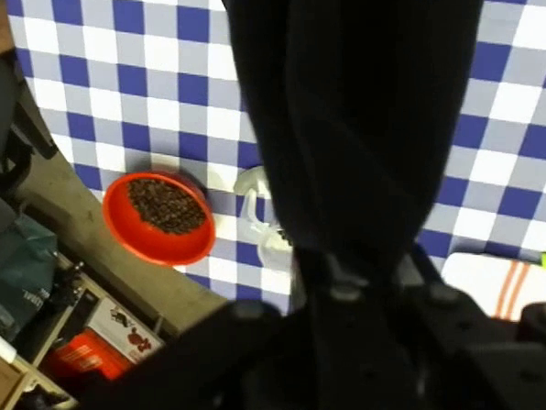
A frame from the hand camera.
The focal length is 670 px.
Determine whether the point at (203, 296) is positioned at a distance of less than 410 cm from the camera. Yes
I'd like the distance from the camera to the point at (88, 257). In centimetres, please. About 228.4 cm
Compare the point at (539, 336) with the point at (266, 269): which one is closer to the camera? The point at (539, 336)
am i right that the point at (227, 360) is further from camera than the point at (1, 368) No
Estimate the distance between the camera and the point at (378, 282). In centimetres, please. About 14.1 cm
